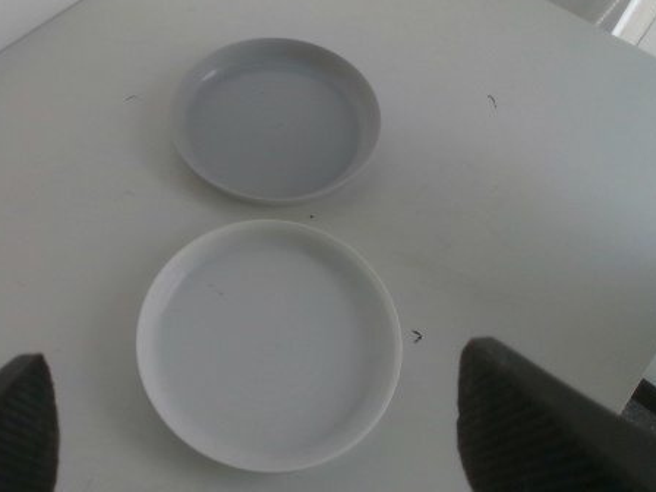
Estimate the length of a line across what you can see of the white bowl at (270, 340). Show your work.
Actual span: about 18.9 cm
Edges: (136, 346), (401, 346)
Apparent span = 401 - 136 = 265 px
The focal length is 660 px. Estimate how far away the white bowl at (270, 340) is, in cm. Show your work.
Depth = focal length * actual span / apparent span = 660 * 18.9 / 265 = 47.1 cm
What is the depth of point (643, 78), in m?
0.656
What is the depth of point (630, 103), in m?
0.637
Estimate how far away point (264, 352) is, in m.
0.485
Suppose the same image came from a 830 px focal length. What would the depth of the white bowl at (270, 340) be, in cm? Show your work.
Depth = focal length * actual span / apparent span = 830 * 18.9 / 265 = 59.2 cm
